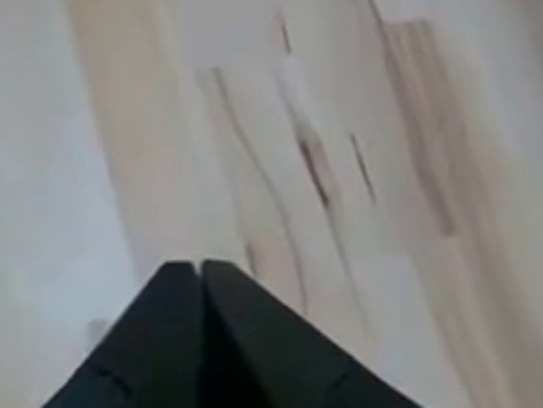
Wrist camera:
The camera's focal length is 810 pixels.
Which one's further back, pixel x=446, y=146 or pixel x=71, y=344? Pixel x=446, y=146 lies farther out.
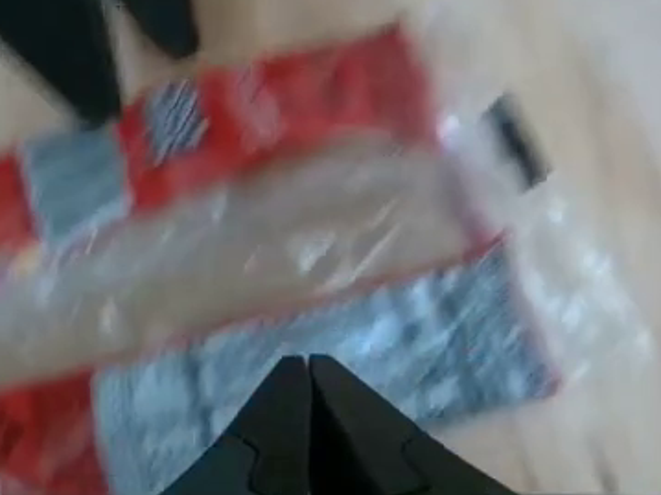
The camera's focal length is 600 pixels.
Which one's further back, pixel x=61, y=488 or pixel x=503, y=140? Pixel x=503, y=140 lies farther out.
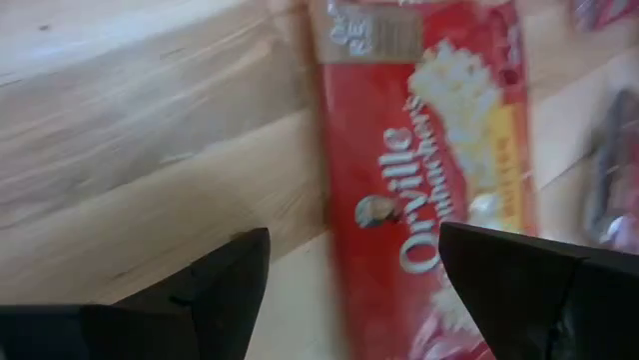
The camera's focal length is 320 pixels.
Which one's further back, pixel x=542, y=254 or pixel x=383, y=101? Pixel x=383, y=101 lies farther out.
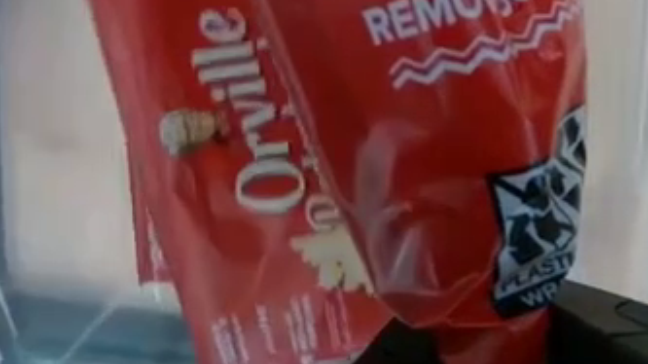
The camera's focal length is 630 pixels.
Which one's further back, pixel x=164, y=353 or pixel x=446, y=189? Pixel x=164, y=353 lies farther out.
